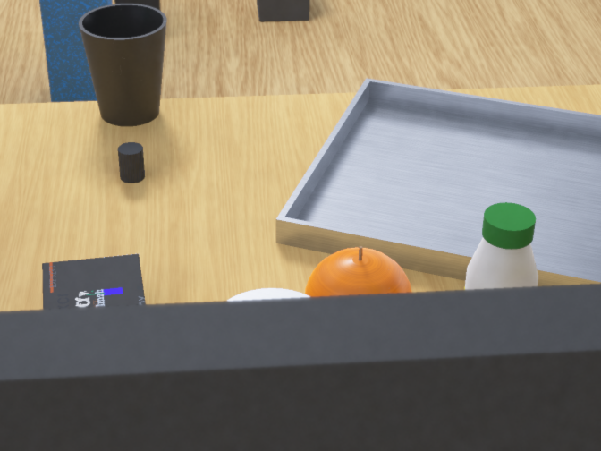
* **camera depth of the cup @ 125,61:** 39.7 inches
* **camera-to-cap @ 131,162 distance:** 37.9 inches
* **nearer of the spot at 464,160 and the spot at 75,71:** the spot at 464,160
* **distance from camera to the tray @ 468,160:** 39.6 inches
